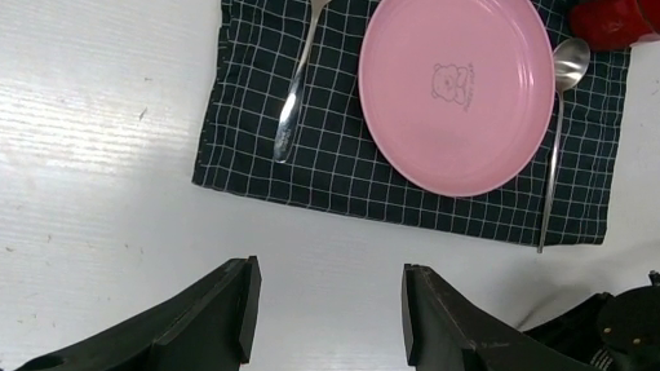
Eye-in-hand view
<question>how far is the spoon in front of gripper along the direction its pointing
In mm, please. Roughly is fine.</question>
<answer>about 305 millimeters</answer>
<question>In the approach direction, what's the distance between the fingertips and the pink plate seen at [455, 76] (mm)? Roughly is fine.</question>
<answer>about 302 millimeters</answer>
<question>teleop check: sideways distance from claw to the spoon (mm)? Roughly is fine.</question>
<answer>right 213 millimeters</answer>
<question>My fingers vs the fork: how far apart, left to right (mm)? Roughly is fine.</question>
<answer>left 27 millimeters</answer>
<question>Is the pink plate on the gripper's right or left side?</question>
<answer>right</answer>
